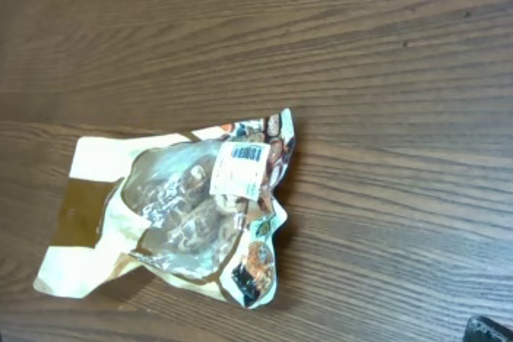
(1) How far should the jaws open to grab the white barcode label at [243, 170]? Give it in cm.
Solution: 4.3 centimetres
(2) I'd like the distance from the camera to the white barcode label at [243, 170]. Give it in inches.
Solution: 14.1 inches
